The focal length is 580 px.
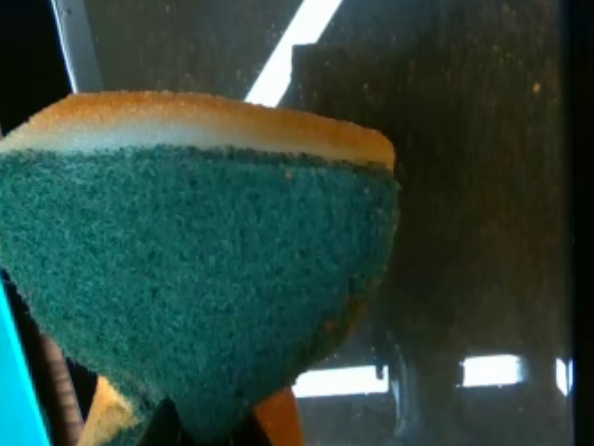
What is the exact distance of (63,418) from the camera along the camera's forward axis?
27.5 centimetres

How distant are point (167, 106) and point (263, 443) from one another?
0.170 ft

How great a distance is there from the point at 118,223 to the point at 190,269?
1.2 cm

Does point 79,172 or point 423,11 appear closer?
point 79,172

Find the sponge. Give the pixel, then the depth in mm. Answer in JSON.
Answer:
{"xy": [192, 258], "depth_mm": 82}

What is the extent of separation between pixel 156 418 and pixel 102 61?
6.57 inches

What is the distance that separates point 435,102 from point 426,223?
0.042 metres

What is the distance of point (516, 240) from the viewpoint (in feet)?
0.698

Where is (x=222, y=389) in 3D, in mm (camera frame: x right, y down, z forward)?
(-11, 25, 85)

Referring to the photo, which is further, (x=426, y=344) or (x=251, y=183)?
(x=426, y=344)

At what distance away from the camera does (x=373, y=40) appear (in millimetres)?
198

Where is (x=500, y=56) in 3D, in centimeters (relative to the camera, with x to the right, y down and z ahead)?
(6.3, -5.3, 19.5)

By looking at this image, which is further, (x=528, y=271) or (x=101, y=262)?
(x=528, y=271)

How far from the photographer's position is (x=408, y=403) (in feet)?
0.784

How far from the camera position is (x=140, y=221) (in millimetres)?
81

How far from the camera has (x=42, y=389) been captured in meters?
0.270

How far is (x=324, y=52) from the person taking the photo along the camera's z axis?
20.1 cm

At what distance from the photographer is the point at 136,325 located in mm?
83
